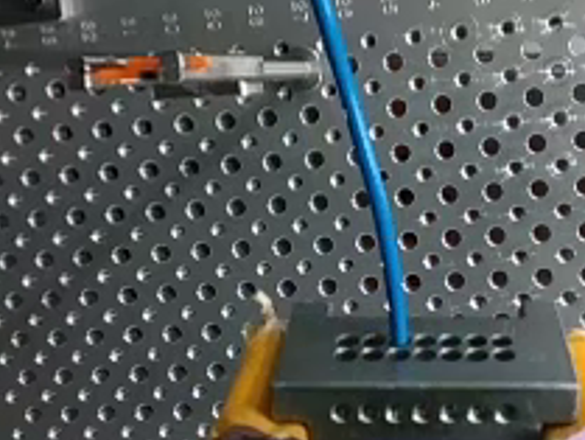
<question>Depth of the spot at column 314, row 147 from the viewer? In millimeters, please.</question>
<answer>385 millimeters</answer>
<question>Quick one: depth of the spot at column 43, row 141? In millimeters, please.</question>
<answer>422 millimeters</answer>
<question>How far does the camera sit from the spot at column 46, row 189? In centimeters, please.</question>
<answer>42.7 centimeters</answer>
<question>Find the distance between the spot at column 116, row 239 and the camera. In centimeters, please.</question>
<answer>42.1 centimeters</answer>
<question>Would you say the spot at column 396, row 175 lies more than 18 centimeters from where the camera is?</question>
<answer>yes</answer>
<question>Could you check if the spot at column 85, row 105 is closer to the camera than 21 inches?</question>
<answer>yes</answer>
